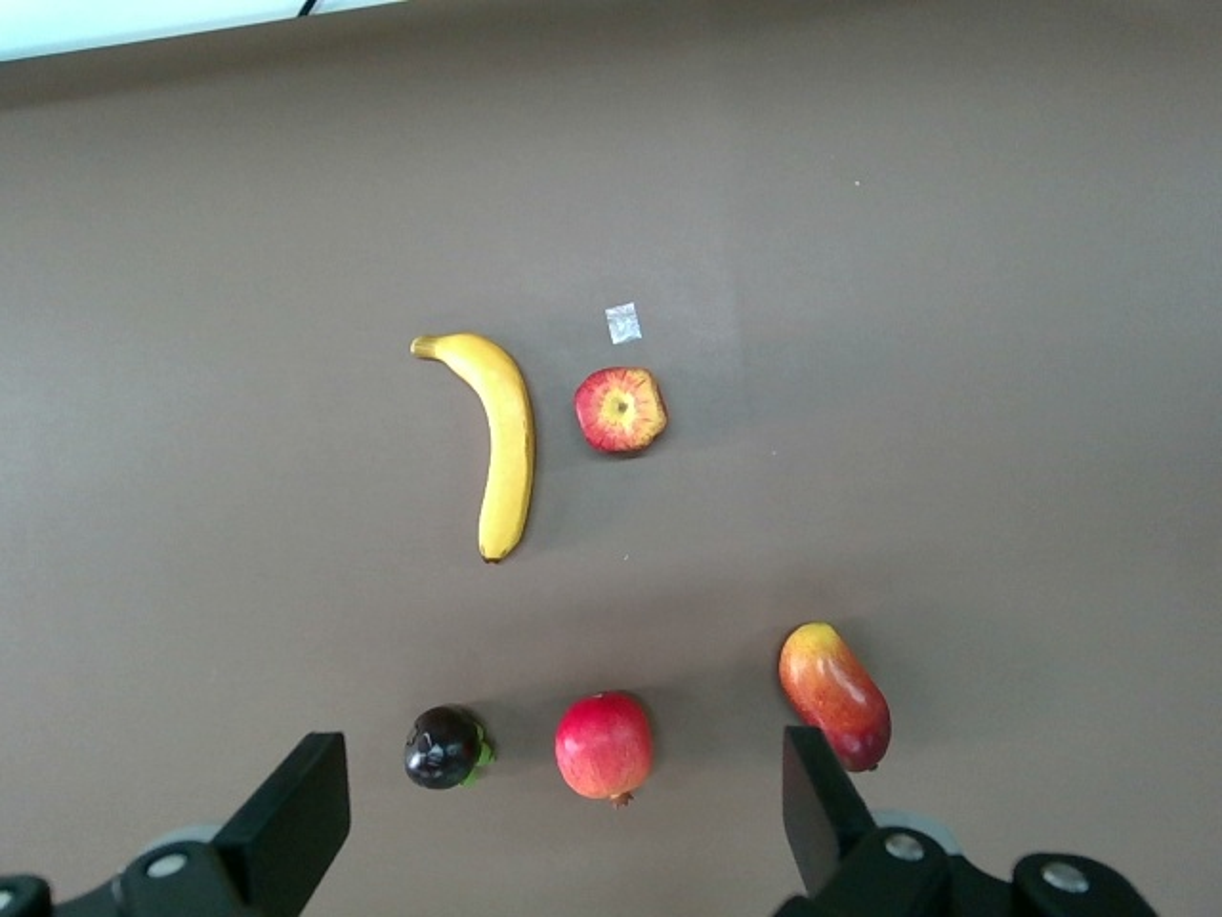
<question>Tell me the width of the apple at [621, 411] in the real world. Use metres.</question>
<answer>Probably around 0.067 m.</answer>
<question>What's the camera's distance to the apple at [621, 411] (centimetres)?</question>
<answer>Roughly 54.2 cm.</answer>
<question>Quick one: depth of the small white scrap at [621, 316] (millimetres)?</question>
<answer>I'd estimate 597 mm.</answer>
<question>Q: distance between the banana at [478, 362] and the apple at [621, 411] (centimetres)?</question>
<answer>Estimated: 12.3 cm.</answer>
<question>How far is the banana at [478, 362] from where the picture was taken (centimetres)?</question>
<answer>The camera is 57.6 cm from the banana at [478, 362].</answer>
